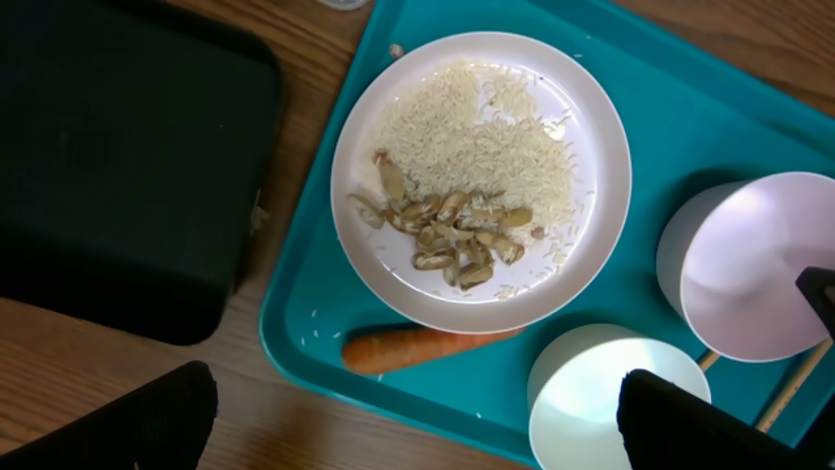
Right now, the white plate at x=415, y=293 is 19.1 cm from the gripper tips.
